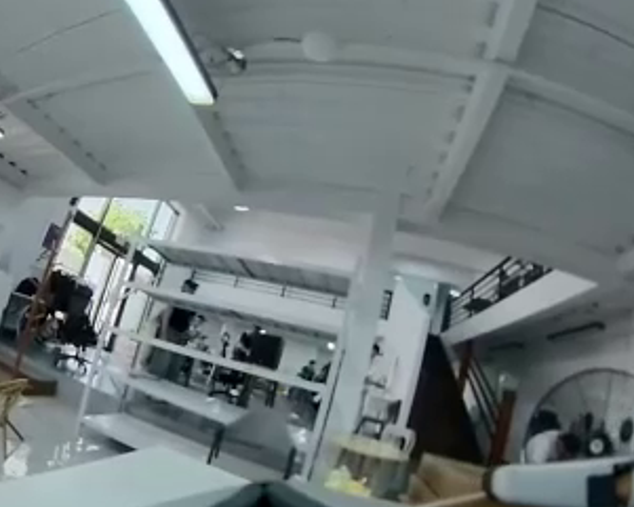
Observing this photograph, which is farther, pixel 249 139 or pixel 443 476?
pixel 249 139

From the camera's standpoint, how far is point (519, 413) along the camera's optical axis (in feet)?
13.975

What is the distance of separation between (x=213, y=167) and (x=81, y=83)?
153.0 centimetres

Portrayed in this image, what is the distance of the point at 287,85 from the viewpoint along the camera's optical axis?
7.337 ft

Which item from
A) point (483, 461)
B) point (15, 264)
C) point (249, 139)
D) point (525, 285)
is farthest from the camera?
point (525, 285)

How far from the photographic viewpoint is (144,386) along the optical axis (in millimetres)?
2229

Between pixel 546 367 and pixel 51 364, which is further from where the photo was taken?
pixel 546 367

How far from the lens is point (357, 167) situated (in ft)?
9.677

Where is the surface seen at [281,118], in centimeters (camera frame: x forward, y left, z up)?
(255.9, 25.8, 108.8)

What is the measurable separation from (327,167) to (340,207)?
0.395 metres

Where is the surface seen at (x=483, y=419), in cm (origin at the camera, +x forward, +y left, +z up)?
(448.8, -276.8, -248.3)

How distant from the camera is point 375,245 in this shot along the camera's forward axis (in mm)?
2965

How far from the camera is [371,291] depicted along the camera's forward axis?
2.806m

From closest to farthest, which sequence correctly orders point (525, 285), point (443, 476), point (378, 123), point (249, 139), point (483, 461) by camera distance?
point (443, 476)
point (378, 123)
point (249, 139)
point (483, 461)
point (525, 285)

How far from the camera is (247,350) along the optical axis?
154.46 inches

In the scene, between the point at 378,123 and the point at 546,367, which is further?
the point at 546,367

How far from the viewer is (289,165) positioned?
3112mm

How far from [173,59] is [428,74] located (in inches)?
59.03

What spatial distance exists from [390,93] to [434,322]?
484.9 cm

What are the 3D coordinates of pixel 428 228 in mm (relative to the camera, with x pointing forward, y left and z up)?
(3020, -1031, 250)

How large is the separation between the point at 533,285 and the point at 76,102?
589.2 cm

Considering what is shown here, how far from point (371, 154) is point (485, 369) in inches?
188.84

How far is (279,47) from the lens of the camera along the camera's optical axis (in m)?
1.950
